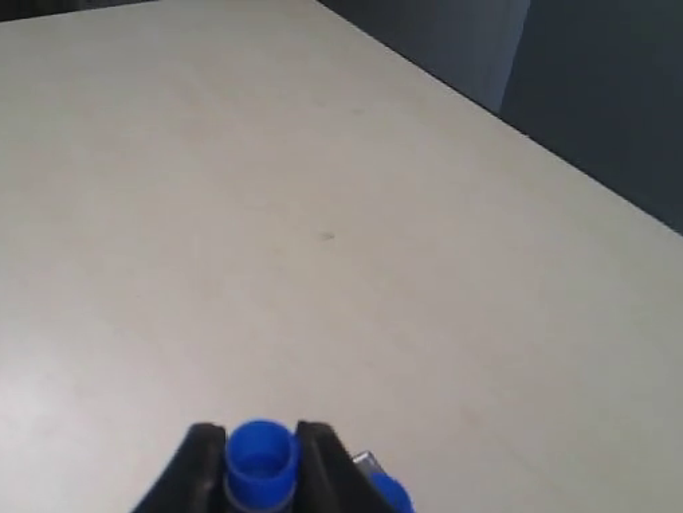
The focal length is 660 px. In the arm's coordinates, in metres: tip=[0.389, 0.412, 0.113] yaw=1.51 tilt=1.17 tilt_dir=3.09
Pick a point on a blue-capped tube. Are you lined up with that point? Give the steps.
Blue-capped tube: pixel (262, 463)
Where the gripper would land if lowered straight down: (261, 470)
Gap right in the picture ≈ -0.001 m
Gap up in the picture ≈ -0.007 m
Picture right, in the arm's axes = (cos(yaw), sin(yaw)) = (cos(1.51), sin(1.51)) = (0.061, 0.998)
Picture up, in the arm's axes = (-sin(yaw), cos(yaw)) = (-0.998, 0.061)
Move = gap right × picture right + gap up × picture up = -0.001 × (0.061, 0.998) + (-0.007) × (-0.998, 0.061) = (0.007, -0.001) m
Goal = tip + move = (0.389, 0.412) + (0.007, -0.001) = (0.396, 0.411) m
Length of the move = √(0.007² + (-0.001)²) = 0.007 m
Lined up (within 0.02 m)? 0.007 < 0.02, so yes
